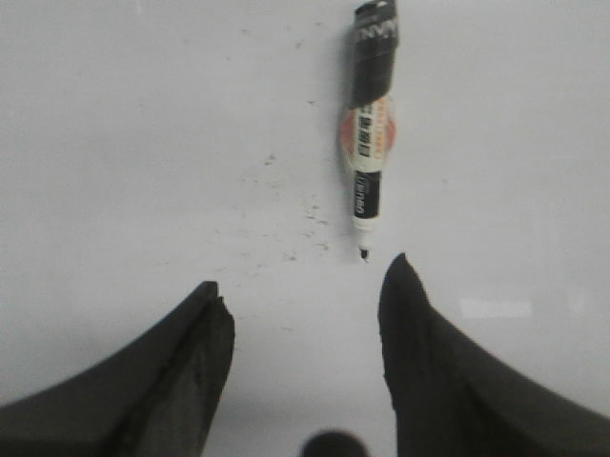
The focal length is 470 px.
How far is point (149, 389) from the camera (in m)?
0.073
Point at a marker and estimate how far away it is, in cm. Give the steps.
Pixel: (367, 128)
Edges: (341, 125), (395, 132)
Size in pixels = √((395 - 341)² + (132 - 125)²) = 54 px
True size ≈ 2.9 cm
Distance = focal length · true size / size in pixels = 470 · 2.9 / 54 = 25.2 cm
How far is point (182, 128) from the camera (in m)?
0.265
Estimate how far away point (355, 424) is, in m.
0.359
